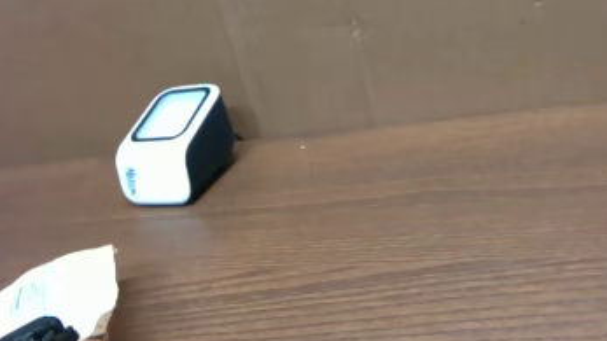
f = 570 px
Query: Judging by depth only, is the point at (509, 270) nearer to the viewer than the point at (599, 90)? True or false?
Result: True
Query: Depth estimate for the point at (541, 98), please. In m, please.
Result: About 0.579 m
Query: Which is farther away in this picture, the point at (188, 198) or the point at (315, 326)?
Result: The point at (188, 198)
Query: What is the depth value of the point at (2, 228) (m)?
Result: About 0.677 m
Query: Report the point-to-point distance between the point at (541, 98) and the point at (315, 326). In m, please.
Result: About 0.360 m
Query: Tell me the distance from the viewpoint to the point at (439, 284). In m, please.
Result: About 0.389 m
